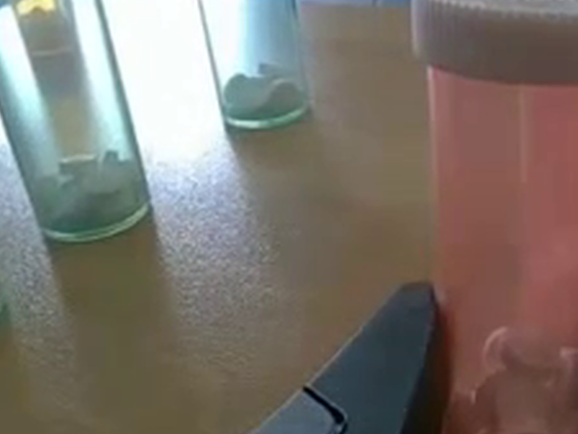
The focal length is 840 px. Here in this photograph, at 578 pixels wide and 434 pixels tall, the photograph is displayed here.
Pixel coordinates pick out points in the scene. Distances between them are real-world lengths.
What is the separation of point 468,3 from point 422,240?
9.0 cm

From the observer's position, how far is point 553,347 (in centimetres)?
8.6

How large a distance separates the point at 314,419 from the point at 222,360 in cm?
6.6

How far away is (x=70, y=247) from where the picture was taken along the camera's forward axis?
17.3 centimetres

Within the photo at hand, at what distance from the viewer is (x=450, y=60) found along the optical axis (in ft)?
0.24

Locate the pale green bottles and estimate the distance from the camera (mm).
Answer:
[65, 70], 158 mm

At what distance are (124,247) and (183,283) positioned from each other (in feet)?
0.07

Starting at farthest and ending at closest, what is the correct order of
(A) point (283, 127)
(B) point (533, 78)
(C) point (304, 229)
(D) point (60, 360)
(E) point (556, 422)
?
1. (A) point (283, 127)
2. (C) point (304, 229)
3. (D) point (60, 360)
4. (E) point (556, 422)
5. (B) point (533, 78)

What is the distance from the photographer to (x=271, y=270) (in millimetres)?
155

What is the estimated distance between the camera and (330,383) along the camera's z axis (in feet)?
0.25

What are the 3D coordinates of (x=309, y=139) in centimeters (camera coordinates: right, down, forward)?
(0.6, -1.8, 19.9)

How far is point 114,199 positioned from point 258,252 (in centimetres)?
3.2

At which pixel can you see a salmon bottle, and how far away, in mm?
(540, 199), 77 mm

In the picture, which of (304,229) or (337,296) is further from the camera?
(304,229)

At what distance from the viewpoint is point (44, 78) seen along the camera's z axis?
0.16 metres

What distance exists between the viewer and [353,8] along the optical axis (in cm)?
28.3

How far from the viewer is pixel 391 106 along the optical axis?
21.0cm

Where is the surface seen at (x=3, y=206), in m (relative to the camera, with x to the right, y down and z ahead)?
(-0.059, -0.003, 0.190)

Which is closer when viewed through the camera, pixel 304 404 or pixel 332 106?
pixel 304 404
